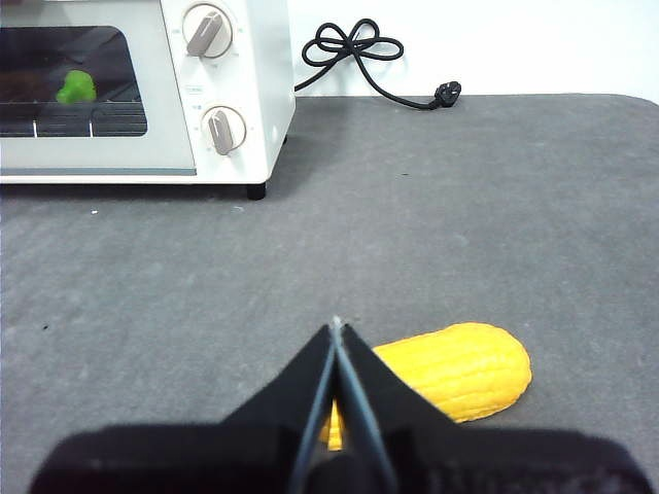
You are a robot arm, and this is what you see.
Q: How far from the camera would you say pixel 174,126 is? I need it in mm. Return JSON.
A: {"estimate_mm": 393}
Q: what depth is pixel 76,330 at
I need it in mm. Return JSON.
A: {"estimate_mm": 305}
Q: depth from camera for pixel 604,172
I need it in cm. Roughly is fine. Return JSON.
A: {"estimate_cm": 49}
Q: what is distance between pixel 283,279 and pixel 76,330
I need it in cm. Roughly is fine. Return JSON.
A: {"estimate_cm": 14}
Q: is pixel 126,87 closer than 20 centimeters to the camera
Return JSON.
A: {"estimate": false}
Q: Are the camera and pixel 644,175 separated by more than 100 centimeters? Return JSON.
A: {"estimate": false}
